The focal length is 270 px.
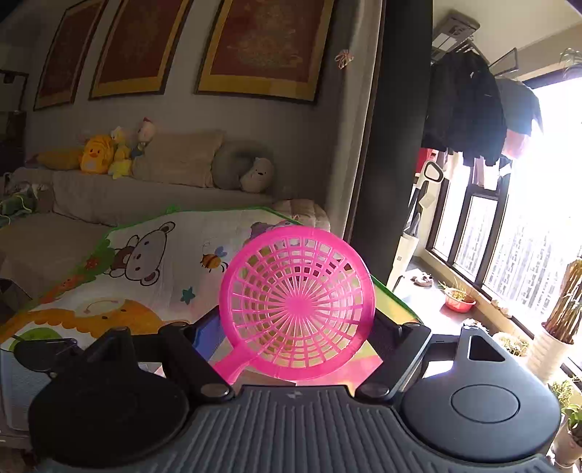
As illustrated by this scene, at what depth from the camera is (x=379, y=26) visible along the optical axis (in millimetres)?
701

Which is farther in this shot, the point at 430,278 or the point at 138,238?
the point at 430,278

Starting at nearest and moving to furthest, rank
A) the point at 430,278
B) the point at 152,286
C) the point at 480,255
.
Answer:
the point at 152,286 → the point at 480,255 → the point at 430,278

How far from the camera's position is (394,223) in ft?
3.653

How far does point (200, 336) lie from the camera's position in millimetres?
94

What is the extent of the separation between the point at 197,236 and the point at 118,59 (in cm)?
165.3

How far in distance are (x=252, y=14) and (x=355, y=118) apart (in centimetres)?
110.4

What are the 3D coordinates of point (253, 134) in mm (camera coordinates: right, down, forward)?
(-220, -590, 1357)

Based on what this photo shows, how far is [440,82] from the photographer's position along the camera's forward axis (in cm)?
122.2

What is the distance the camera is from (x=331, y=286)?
0.122 metres

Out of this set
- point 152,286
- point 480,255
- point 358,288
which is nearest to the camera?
point 358,288

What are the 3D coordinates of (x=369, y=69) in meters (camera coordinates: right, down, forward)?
(0.254, -0.593, 0.752)

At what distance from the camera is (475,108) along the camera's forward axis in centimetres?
126.5

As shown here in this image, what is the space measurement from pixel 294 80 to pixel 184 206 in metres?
0.874

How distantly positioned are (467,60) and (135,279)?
83.13 inches

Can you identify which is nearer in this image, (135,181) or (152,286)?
(152,286)

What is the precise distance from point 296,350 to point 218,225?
66.3cm

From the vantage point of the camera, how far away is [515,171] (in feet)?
5.813

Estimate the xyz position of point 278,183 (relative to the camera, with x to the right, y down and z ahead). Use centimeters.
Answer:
(-8.6, -32.2, 139.0)

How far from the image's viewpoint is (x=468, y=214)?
2.759 meters

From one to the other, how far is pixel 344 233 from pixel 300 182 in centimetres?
57.9

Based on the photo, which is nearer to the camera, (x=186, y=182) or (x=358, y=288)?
(x=358, y=288)

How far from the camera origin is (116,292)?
62.7 centimetres
